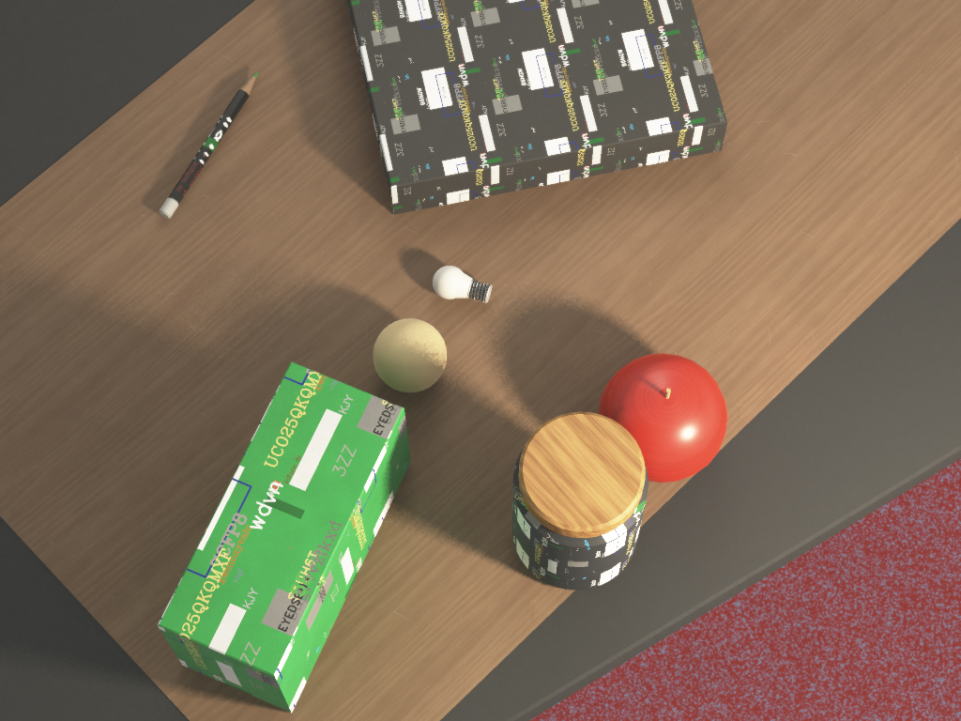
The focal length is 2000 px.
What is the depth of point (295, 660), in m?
1.052
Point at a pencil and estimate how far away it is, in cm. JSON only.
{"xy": [206, 149], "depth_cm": 122.2}
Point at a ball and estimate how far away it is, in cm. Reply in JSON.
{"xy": [409, 355], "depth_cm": 113.5}
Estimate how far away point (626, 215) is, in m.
1.212
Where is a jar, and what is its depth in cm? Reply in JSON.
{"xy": [578, 500], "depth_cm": 102.9}
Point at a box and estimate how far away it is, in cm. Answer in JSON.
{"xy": [288, 537], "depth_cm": 104.4}
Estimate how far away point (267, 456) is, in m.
1.061
